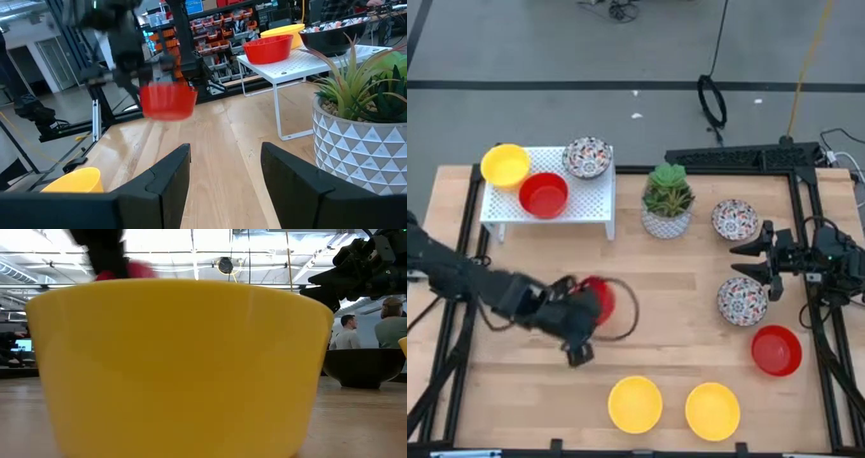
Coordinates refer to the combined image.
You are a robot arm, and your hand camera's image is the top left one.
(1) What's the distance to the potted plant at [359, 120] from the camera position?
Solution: 225 mm
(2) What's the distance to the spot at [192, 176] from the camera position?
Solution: 391 mm
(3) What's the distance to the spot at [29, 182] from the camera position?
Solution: 2210 mm
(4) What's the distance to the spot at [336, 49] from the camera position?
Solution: 379 mm
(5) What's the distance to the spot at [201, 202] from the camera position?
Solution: 328 mm
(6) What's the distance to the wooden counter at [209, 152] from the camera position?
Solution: 449 mm
